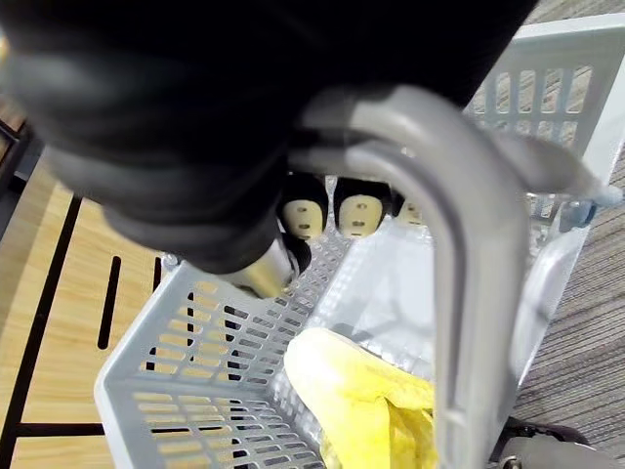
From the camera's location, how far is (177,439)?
0.836ft

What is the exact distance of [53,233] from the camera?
0.565 metres

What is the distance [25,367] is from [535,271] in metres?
0.617

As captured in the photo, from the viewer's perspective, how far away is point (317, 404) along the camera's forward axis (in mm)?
321

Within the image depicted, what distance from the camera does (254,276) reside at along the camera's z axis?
9.1 centimetres

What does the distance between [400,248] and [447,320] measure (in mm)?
320

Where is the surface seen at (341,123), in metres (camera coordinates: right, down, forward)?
(0.007, -0.025, 0.060)

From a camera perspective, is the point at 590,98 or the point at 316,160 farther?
the point at 590,98

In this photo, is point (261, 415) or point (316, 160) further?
point (261, 415)

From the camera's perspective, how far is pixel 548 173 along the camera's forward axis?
0.070 m

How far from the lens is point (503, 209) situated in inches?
2.06

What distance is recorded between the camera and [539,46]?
196 millimetres

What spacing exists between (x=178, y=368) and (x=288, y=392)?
0.146 meters

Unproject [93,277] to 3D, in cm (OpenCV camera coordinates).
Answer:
(-42.5, 6.5, 59.1)

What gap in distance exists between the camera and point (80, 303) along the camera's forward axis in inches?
21.37

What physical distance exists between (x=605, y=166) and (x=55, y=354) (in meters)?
0.671

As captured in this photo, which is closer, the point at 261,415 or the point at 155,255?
the point at 261,415

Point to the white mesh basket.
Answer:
(187, 392)
